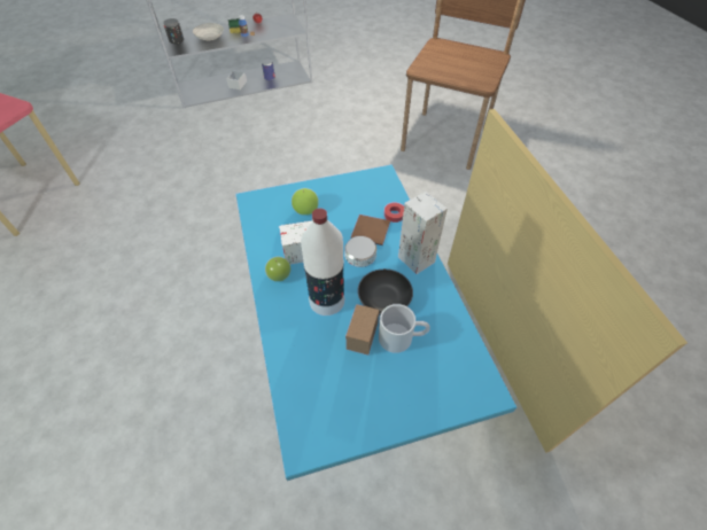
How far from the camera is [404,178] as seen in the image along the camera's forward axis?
7.746 feet

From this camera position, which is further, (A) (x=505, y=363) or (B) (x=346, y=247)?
(A) (x=505, y=363)

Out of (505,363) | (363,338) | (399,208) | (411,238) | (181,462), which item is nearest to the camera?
(363,338)

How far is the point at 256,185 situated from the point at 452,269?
1.104 meters

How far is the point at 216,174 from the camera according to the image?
7.798ft

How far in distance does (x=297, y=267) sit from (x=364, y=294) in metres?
0.198

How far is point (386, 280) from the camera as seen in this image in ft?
3.746

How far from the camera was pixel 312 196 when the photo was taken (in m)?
1.251

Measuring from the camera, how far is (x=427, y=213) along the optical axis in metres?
1.016

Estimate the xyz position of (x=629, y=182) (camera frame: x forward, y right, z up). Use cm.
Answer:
(234.0, 146.4, 43.5)

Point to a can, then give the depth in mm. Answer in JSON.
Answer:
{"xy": [360, 251], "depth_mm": 1167}

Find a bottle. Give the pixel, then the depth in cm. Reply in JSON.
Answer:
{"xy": [324, 264], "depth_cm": 92.7}

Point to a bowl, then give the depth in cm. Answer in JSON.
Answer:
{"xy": [385, 289], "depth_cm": 113.1}

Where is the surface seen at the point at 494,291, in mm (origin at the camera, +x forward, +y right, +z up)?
(1622, 515, -99)

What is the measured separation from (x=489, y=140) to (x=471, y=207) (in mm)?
295

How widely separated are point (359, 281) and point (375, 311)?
120 millimetres

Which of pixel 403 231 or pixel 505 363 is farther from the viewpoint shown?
pixel 505 363

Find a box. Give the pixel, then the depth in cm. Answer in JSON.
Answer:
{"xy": [362, 329], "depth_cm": 99.0}

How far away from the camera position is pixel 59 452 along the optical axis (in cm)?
151.9

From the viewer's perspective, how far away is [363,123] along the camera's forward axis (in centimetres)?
266.0

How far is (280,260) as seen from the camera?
111.8 centimetres
